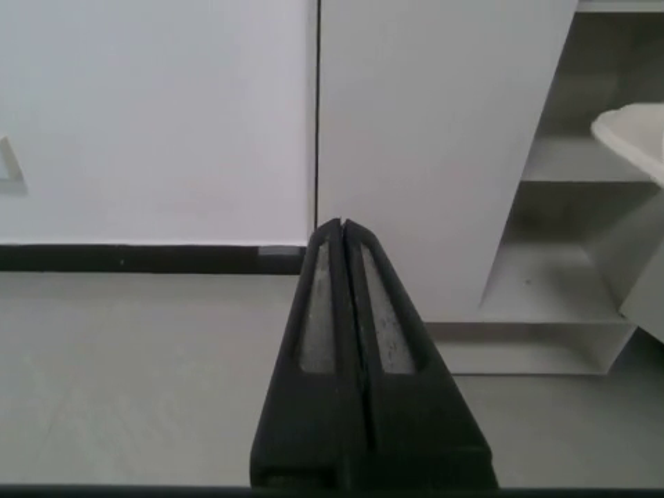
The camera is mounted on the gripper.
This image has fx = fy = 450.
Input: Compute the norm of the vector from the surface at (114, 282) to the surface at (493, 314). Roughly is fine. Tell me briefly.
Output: About 67 cm, straight-line.
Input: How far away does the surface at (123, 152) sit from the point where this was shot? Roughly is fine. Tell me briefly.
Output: That's 73 cm.
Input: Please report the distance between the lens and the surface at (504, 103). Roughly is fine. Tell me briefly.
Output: Close to 47 cm.
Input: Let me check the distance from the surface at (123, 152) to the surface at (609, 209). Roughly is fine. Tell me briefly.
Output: They're about 78 cm apart.
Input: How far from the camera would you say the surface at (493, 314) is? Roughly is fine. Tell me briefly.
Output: It's roughly 67 cm from the lens.
